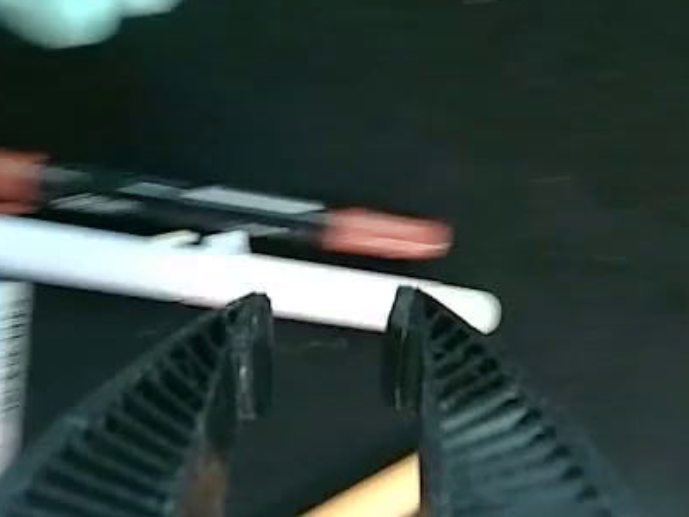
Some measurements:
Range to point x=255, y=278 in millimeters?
193
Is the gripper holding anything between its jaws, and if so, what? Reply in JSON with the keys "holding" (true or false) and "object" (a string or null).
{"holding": false, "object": null}
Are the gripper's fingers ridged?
Yes, they have ridges.
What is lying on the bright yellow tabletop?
The surface is dark, not bright yellow; pen-like objects lie on it.
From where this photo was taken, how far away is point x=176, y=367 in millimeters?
114
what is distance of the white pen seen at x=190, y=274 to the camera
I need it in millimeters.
192
